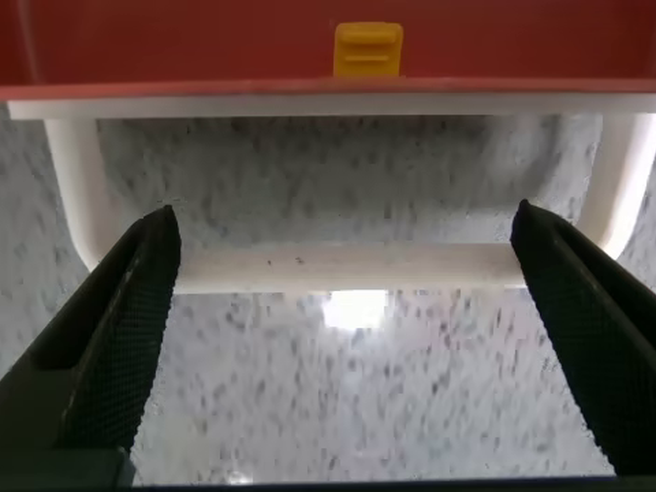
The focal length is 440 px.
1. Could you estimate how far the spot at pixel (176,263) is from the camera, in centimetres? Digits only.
11.4
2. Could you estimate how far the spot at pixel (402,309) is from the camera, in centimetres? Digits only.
16.1
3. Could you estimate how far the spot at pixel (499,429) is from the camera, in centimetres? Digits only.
18.5
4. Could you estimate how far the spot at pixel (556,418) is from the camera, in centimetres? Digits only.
18.5
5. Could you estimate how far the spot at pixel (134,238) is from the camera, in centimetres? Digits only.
9.7
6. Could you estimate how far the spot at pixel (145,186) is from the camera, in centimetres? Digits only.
14.0
